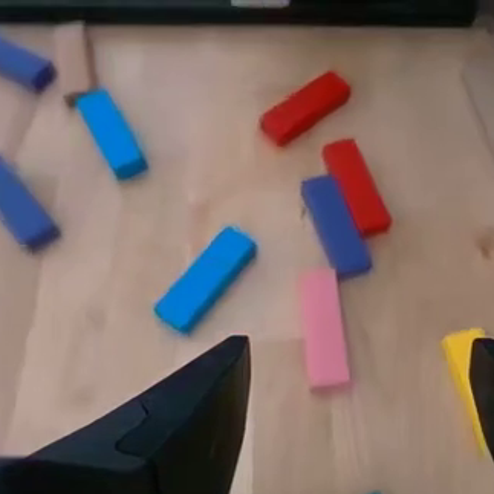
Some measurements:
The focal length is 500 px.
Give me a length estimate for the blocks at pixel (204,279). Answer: 7.8 cm.
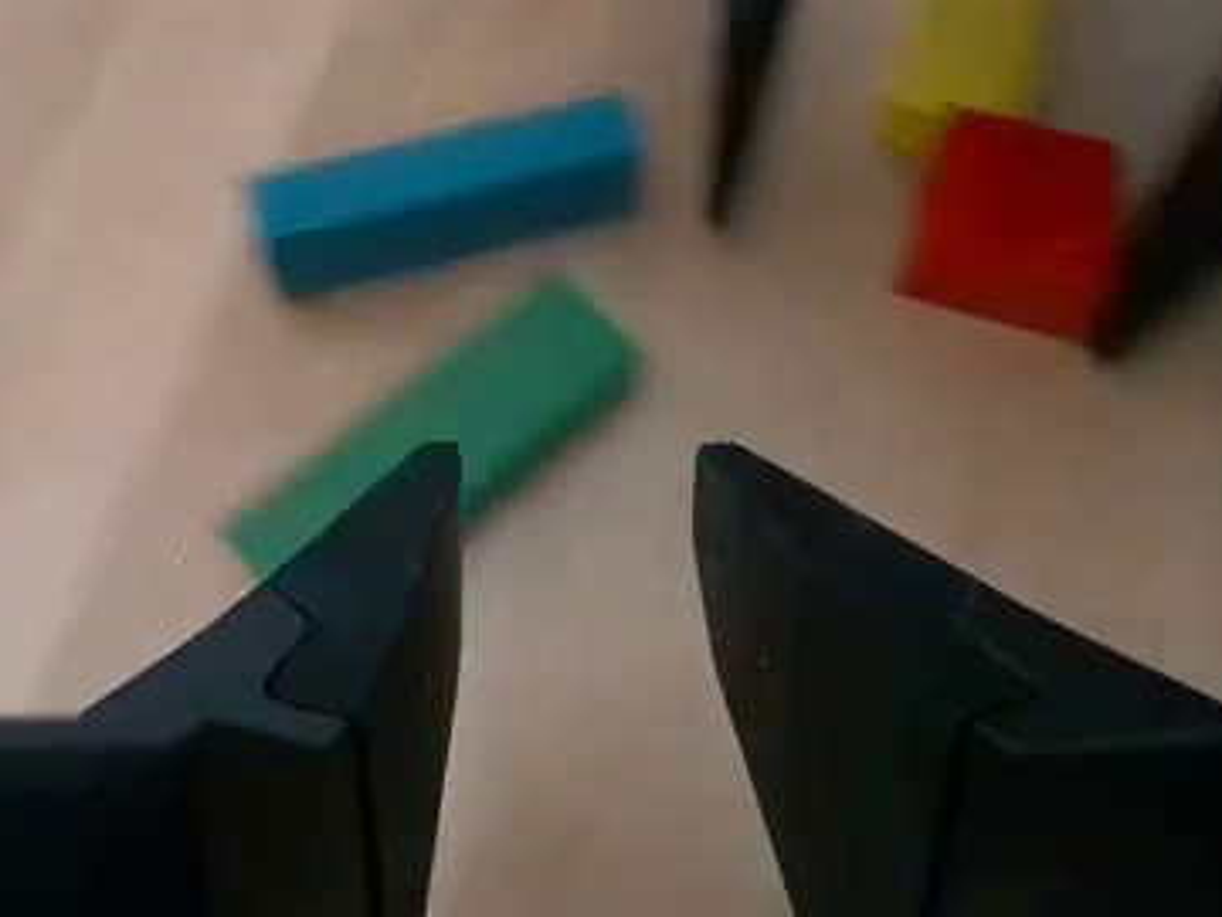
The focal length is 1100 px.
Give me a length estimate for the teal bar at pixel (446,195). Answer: 7.1 cm.
